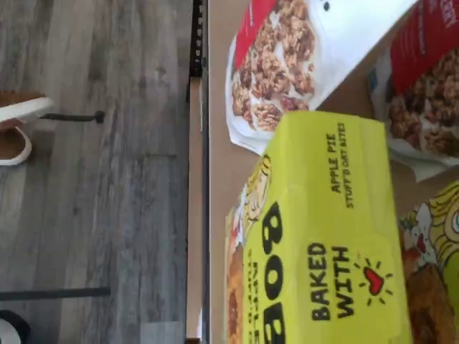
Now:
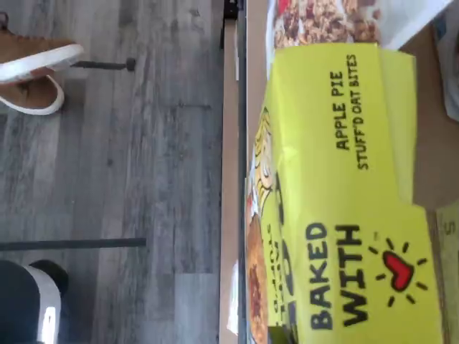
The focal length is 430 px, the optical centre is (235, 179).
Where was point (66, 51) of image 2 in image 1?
[36, 103]
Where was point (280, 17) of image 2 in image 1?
[237, 71]
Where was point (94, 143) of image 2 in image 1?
[60, 192]
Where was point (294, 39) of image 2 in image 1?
[248, 88]
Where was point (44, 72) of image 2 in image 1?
[12, 123]
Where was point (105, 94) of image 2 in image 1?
[73, 144]
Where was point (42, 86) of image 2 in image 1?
[10, 137]
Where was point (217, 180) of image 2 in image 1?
[183, 227]
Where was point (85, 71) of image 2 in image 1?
[53, 122]
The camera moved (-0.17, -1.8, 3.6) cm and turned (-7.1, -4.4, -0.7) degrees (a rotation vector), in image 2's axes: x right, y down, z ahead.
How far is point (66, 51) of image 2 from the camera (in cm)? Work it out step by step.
Match in image 1: (36, 103)
Lens distortion: small
With the camera's turn undone = (36, 103) rotated by (7.1, 4.4, 0.7) degrees = (71, 48)
Shift in x = 71 − 66 = 5 px, too small to triangulate
Depth by eye ≈ 95.1 cm
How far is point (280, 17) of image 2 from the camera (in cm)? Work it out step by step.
Match in image 1: (237, 71)
Lens distortion: small
With the camera's turn undone = (237, 71) rotated by (7.1, 4.4, 0.7) degrees = (273, 12)
Shift in x = 273 − 280 = -7 px, too small to triangulate
Depth by eye ≈ 28.2 cm
